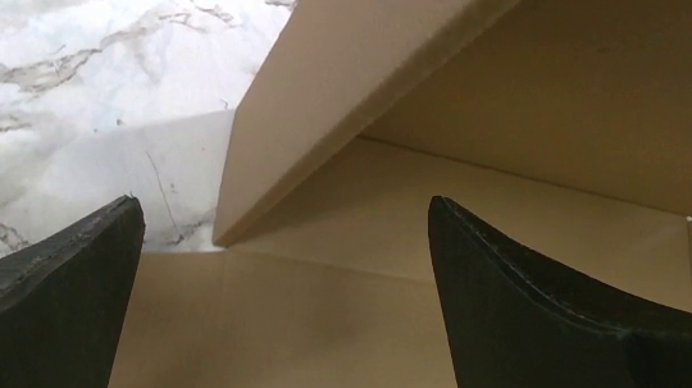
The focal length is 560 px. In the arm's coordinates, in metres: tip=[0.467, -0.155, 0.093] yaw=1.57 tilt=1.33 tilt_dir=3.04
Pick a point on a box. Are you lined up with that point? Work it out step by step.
Box: pixel (658, 164)
Where the gripper would land, going straight down: (283, 209)
Offset right in the image ≈ 0.145 m
Offset up in the image ≈ 0.031 m
Image right, in the arm's axes = (cos(yaw), sin(yaw)) = (cos(1.57), sin(1.57)) = (0.001, 1.000)
Image up, in the arm's axes = (-sin(yaw), cos(yaw)) = (-1.000, 0.001)
Move = offset right × image right + offset up × image up = 0.145 × (0.001, 1.000) + 0.031 × (-1.000, 0.001) = (-0.031, 0.145) m
Goal = tip + move = (0.467, -0.155) + (-0.031, 0.145) = (0.436, -0.010) m
Length of the move = √((-0.031)² + 0.145²) = 0.148 m
Lined up (within 0.02 m)? 0.148 ≥ 0.02, so no
